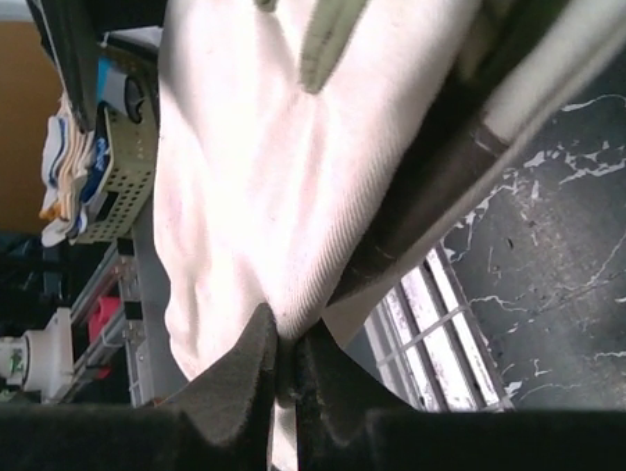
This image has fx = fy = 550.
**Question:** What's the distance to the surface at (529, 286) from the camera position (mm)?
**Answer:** About 341 millimetres.

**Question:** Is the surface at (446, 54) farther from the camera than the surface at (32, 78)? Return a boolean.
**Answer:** False

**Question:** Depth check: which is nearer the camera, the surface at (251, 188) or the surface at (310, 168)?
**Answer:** The surface at (310, 168) sits closer.

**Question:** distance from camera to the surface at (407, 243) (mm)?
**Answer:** 113 millimetres from the camera.

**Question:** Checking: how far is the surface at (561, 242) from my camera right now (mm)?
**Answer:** Close to 329 millimetres.

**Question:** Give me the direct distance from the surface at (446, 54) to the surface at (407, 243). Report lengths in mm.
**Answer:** Best guess: 40 millimetres.

